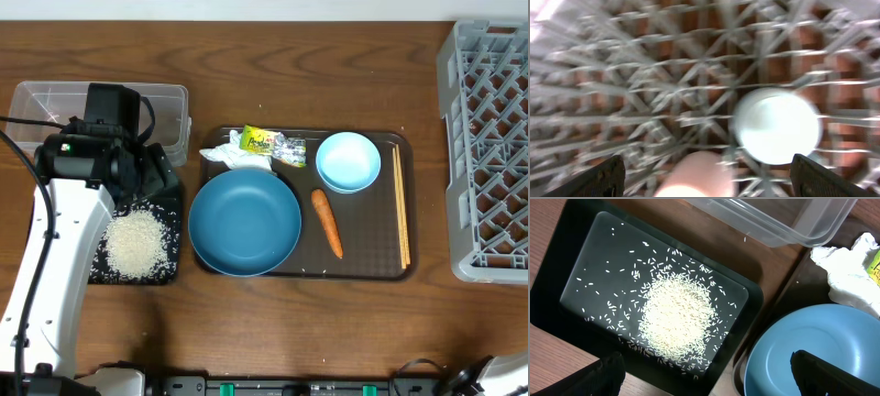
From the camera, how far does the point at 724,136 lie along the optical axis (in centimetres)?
24.2

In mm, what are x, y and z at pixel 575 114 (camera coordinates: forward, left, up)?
(302, 207, -26)

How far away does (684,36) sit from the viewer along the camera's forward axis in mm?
262

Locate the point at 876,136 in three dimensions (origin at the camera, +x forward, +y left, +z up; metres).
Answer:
(0.211, -0.189, -0.042)

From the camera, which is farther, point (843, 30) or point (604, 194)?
point (843, 30)

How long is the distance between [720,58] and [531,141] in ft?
1.084

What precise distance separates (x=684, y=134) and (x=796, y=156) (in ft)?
0.588

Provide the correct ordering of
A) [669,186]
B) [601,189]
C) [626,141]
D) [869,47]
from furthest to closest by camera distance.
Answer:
1. [626,141]
2. [869,47]
3. [669,186]
4. [601,189]

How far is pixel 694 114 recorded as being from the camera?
0.253 metres

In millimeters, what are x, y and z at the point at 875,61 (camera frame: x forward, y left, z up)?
(206, -183, 40)

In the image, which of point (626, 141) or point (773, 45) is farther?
point (626, 141)

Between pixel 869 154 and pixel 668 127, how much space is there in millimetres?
236

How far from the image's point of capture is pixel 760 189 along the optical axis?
0.229 metres

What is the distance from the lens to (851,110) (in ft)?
0.701

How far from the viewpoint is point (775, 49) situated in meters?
0.233

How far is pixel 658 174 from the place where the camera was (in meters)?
0.258

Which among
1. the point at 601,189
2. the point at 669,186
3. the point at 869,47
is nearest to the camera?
the point at 601,189

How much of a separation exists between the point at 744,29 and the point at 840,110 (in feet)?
0.481

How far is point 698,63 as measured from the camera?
9.99 inches

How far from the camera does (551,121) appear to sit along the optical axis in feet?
0.992

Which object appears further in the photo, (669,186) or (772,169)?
(772,169)

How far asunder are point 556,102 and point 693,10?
26.8 centimetres
